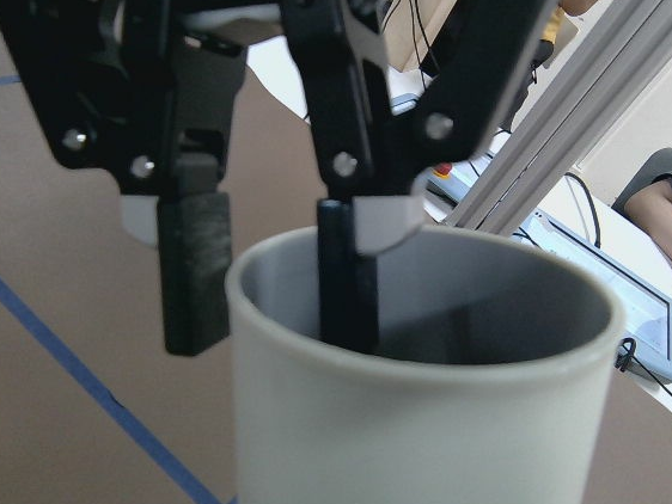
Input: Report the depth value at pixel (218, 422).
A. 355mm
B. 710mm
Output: A
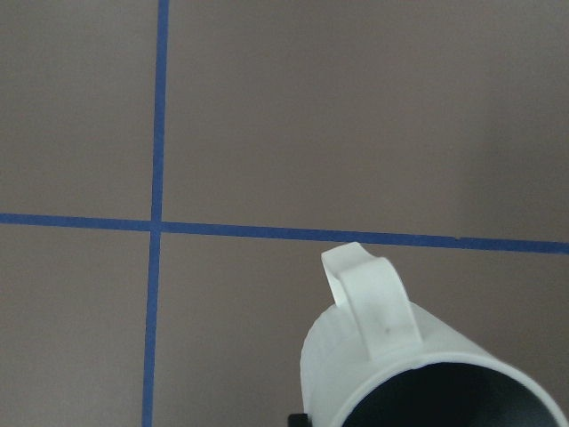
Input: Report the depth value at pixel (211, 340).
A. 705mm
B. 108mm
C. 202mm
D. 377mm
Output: D
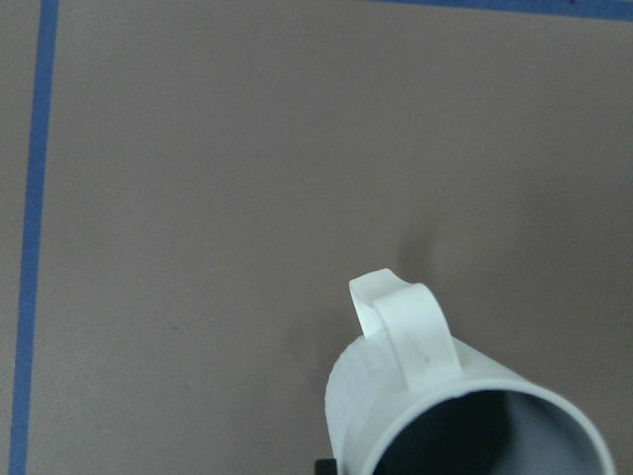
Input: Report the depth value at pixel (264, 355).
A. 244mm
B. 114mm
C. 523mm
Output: A
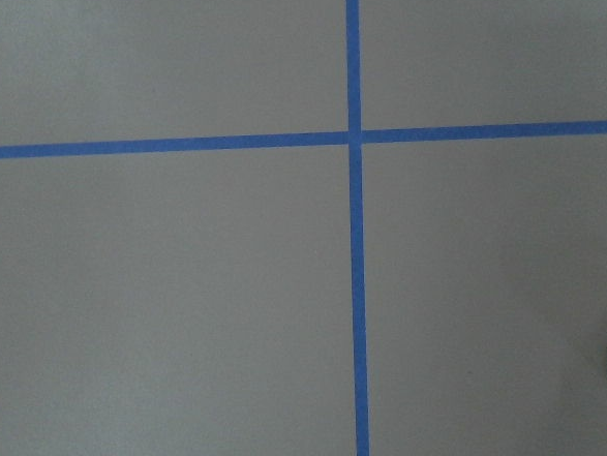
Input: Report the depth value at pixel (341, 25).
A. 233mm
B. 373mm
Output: B
